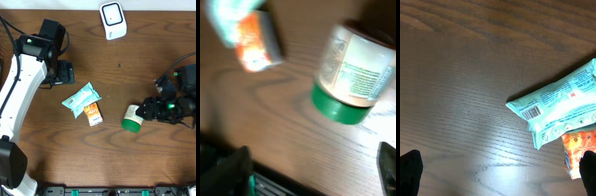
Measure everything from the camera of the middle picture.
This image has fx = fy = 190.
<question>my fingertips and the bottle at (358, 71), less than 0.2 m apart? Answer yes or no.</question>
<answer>Yes</answer>
